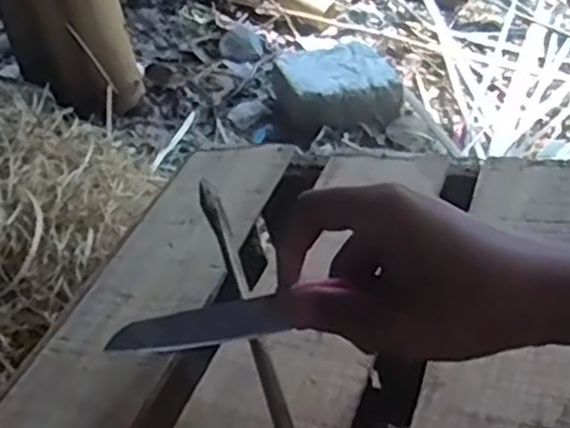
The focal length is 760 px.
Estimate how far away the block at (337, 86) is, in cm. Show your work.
Edge pixels: (272, 86), (403, 86)
True span ≈ 24.5 cm
Apparent span = 403 - 272 = 131 px
Distance from the camera = focal length × true span / apparent span = 760 × 24.5 / 131 = 142.1 cm
